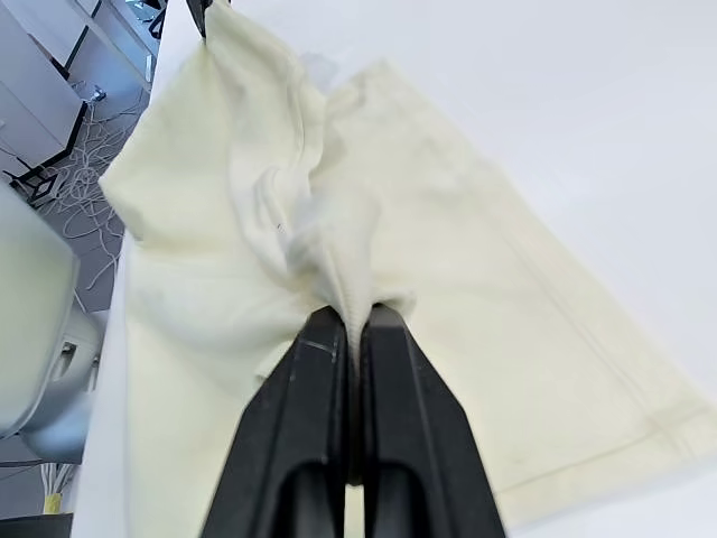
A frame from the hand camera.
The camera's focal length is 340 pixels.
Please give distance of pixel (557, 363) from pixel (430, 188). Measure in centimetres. 11.8 cm
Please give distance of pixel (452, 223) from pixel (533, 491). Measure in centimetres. 12.9 cm
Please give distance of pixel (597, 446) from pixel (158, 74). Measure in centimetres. 58.1 cm
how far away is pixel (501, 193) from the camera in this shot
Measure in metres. Roughly 0.191 m.
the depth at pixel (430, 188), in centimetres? Pixel (430, 188) sits about 20.5 cm away.
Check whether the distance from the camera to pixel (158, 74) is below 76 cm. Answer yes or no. Yes
